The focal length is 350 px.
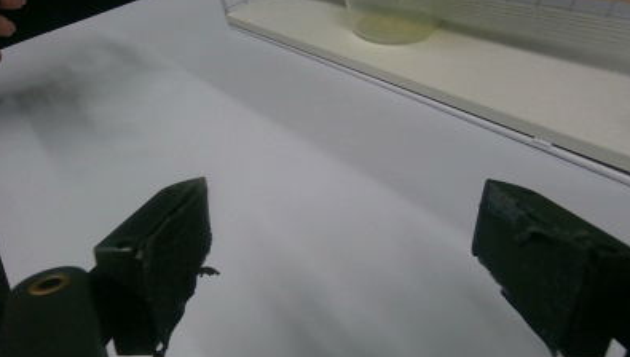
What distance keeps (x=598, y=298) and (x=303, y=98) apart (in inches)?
9.39

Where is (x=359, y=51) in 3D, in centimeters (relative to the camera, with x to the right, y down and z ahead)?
(3.7, -10.6, 29.1)

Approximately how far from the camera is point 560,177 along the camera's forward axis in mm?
194

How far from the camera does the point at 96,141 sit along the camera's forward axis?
27.2cm

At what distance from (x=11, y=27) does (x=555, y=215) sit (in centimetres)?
39.5

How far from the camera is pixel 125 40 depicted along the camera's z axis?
1.331ft

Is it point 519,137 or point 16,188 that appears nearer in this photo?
point 519,137

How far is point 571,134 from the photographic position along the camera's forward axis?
7.76 inches

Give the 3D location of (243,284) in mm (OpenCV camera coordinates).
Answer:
(-36, 53, 172)

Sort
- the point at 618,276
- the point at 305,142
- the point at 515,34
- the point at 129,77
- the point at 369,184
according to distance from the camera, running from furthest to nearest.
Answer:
the point at 129,77, the point at 515,34, the point at 305,142, the point at 369,184, the point at 618,276

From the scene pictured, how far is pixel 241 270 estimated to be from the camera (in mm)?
178

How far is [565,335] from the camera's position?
0.068 metres

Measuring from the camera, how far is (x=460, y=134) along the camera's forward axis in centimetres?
22.7

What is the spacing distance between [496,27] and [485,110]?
11.0cm

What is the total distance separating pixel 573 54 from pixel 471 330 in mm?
218

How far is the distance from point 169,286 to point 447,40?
29.0 cm

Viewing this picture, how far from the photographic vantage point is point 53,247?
202 mm

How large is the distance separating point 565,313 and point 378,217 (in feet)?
0.407

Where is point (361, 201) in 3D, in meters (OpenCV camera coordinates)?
(0.026, 0.013, 0.199)

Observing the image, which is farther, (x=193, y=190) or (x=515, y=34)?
(x=515, y=34)

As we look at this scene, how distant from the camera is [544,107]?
215mm

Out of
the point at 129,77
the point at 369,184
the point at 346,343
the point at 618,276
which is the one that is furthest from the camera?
the point at 129,77

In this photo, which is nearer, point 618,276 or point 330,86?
point 618,276
